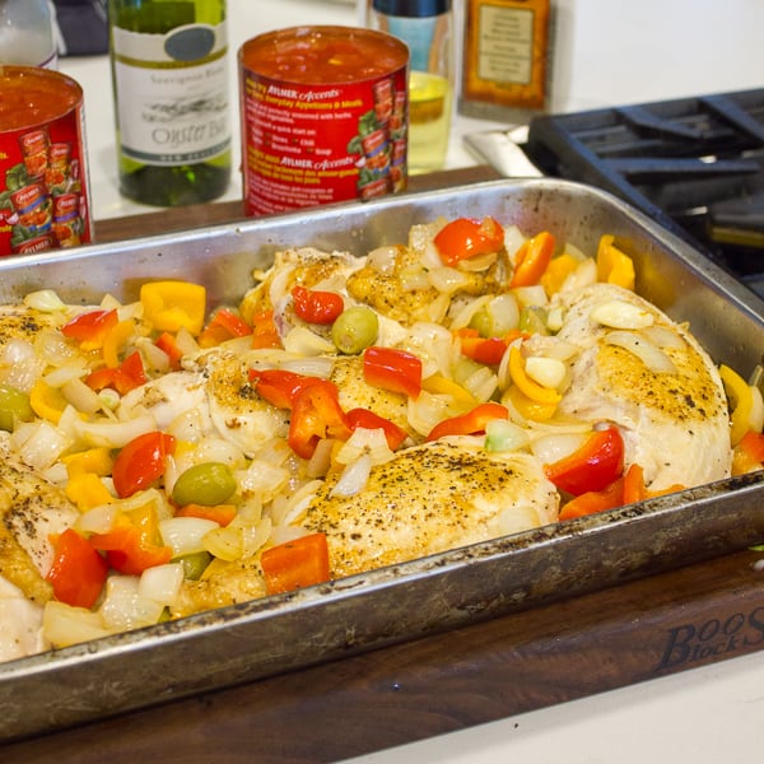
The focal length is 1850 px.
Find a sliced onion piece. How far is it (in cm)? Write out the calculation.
Location: (642, 350)
Endpoints: (610, 331), (675, 371)
Size in pixels = sqrt((675 - 610)^2 + (371 - 331)^2) = 76 px
Actual size ≈ 3.8 cm
Distance from the camera = focal length * actual size / size in pixels = 1850 * 3.8 / 76 = 92.5 cm
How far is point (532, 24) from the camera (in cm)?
129.8
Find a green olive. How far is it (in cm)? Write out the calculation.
Location: (204, 485)
Endpoints: (172, 493), (234, 478)
Size in pixels = sqrt((234 - 172)^2 + (493 - 478)^2) = 64 px
Actual size ≈ 3.1 cm
Distance from the camera = focal length * actual size / size in pixels = 1850 * 3.1 / 64 = 89.6 cm
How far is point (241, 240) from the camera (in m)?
1.036
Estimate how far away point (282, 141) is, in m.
1.063
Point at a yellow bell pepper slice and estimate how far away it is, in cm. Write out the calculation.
Location: (737, 403)
Endpoints: (727, 366), (741, 439)
Size in pixels = sqrt((741 - 727)^2 + (439 - 366)^2) = 74 px
Actual size ≈ 3.9 cm
Distance from the camera = focal length * actual size / size in pixels = 1850 * 3.9 / 74 = 97.5 cm
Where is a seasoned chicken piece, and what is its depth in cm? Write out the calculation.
Location: (432, 506)
Endpoints: (304, 526), (546, 480)
Size in pixels = sqrt((546 - 304)^2 + (526 - 480)^2) = 246 px
Actual size ≈ 11.2 cm
Distance from the camera = focal length * actual size / size in pixels = 1850 * 11.2 / 246 = 84.2 cm
